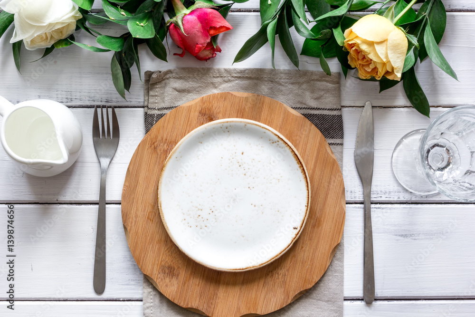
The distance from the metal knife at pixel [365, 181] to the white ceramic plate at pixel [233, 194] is 5.7 inches.
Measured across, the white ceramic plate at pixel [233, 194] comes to 6.3 inches.
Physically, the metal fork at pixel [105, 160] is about 7.9 inches in length.
